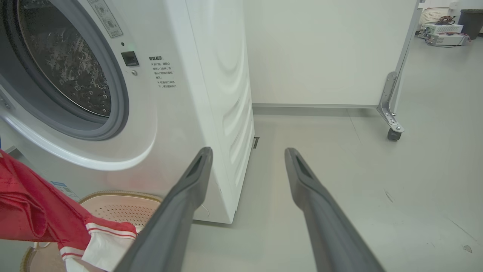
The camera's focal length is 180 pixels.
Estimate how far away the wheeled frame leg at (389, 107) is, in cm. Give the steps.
Real span ≈ 25.3 cm
Edges: (386, 80), (393, 140)
Apparent span = sqrt((393 - 386)^2 + (140 - 80)^2) = 60 px
Depth = focal length * real span / apparent span = 180 * 25.3 / 60 = 75.9 cm
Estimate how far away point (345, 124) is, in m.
0.863
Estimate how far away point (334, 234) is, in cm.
6.0
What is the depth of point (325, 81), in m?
0.797
